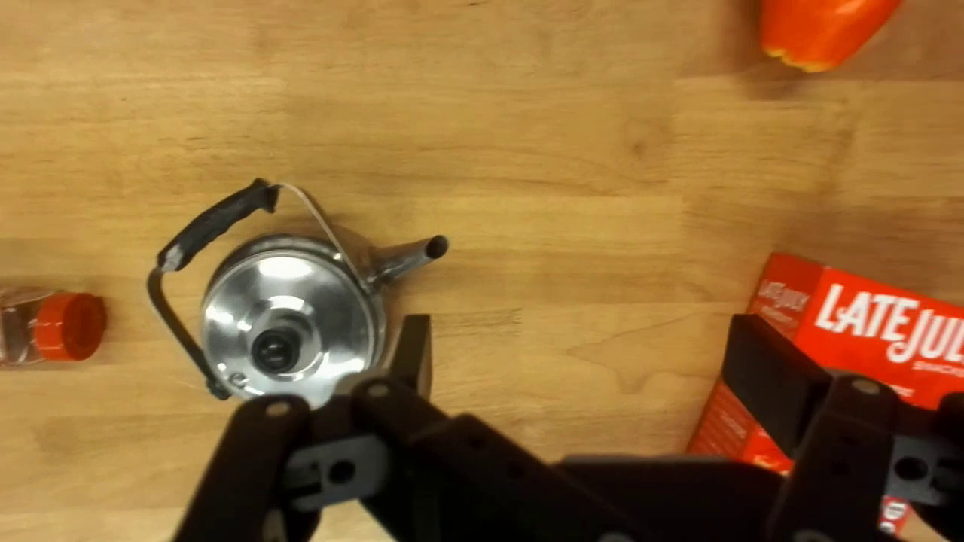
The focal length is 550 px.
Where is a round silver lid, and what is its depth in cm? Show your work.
Position in the image: (292, 322)
Opposite edges: (203, 316), (382, 336)
Size in the image = sqrt((382 - 203)^2 + (336 - 316)^2) = 180 px
Real size ≈ 9.8 cm
Depth = focal length * real size / size in the image = 550 * 9.8 / 180 = 29.9 cm
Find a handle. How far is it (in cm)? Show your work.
Position in the image: (252, 198)
Opposite edges: (157, 262), (278, 187)
Size in the image = sqrt((278 - 157)^2 + (262 - 187)^2) = 142 px
Real size ≈ 7.8 cm
Depth = focal length * real size / size in the image = 550 * 7.8 / 142 = 30.2 cm
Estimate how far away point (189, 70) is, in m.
0.34
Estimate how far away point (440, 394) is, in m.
0.41
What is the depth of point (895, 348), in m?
0.35
